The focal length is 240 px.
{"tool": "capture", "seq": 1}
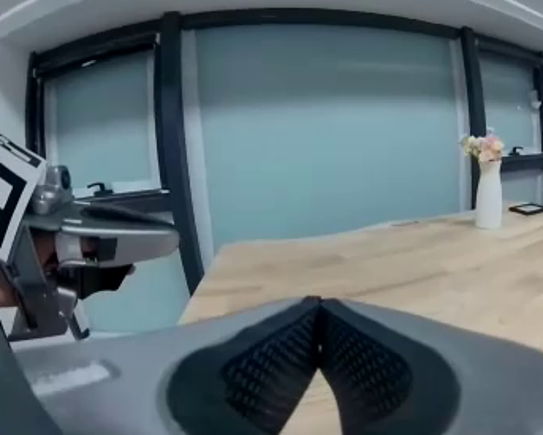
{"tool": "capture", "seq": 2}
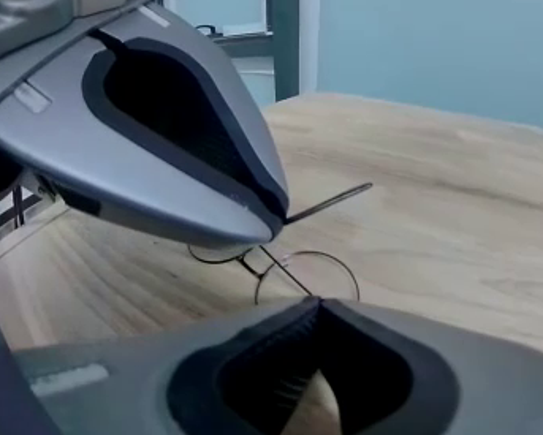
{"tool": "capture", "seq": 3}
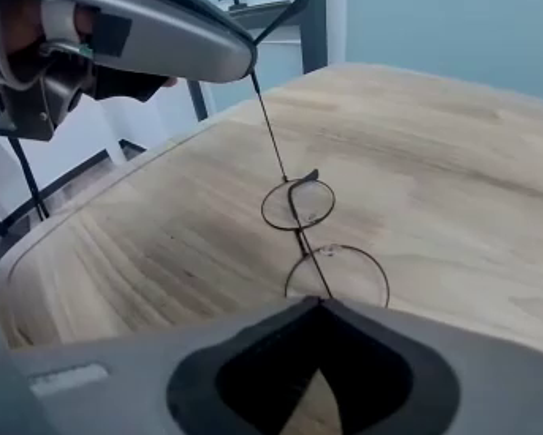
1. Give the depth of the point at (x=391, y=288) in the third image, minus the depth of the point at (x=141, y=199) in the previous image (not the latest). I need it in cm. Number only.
4.5
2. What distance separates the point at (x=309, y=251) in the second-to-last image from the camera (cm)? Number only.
14.9
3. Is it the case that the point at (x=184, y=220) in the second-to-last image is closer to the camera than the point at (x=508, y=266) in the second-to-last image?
yes
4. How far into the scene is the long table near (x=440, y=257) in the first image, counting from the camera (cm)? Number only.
54.4
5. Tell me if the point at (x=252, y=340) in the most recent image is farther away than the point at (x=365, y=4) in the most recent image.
no
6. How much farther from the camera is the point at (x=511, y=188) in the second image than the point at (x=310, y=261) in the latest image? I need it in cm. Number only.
2.8
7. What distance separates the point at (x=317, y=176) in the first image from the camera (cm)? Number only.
119.9
